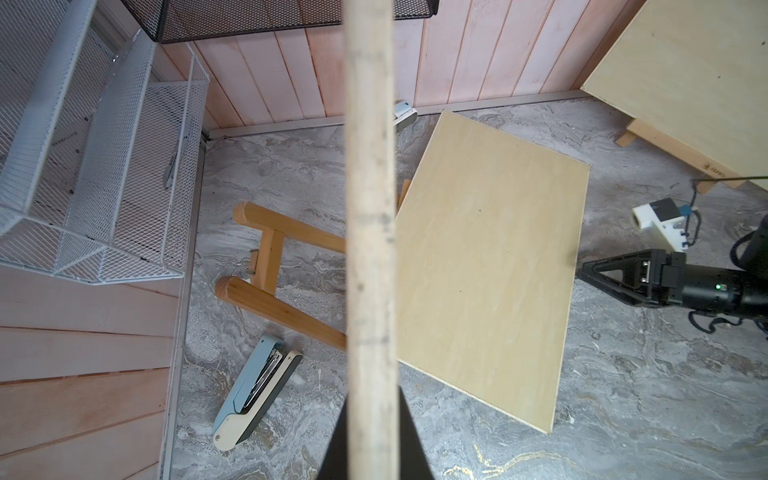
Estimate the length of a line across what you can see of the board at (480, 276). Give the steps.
Real size: about 42.6 cm
Edges: (464, 391), (502, 131)
Apparent size = sqrt((502 - 464)^2 + (391 - 131)^2) = 263 px
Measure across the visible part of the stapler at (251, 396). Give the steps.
Real size: about 6.2 cm
Edges: (233, 384), (269, 407)
Apparent size = sqrt((269 - 233)^2 + (407 - 384)^2) = 43 px
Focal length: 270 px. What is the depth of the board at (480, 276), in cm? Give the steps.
Depth = focal length * real size / apparent size = 270 * 42.6 / 263 = 43.7 cm
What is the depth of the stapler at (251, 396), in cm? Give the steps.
Depth = focal length * real size / apparent size = 270 * 6.2 / 43 = 38.9 cm
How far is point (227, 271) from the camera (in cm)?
49.4
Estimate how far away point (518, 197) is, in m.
0.455
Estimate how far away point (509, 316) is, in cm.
38.3
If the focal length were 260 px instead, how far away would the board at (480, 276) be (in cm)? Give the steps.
Depth = focal length * real size / apparent size = 260 * 42.6 / 263 = 42.1 cm
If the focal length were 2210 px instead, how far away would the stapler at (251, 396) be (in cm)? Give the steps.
Depth = focal length * real size / apparent size = 2210 * 6.2 / 43 = 318.7 cm
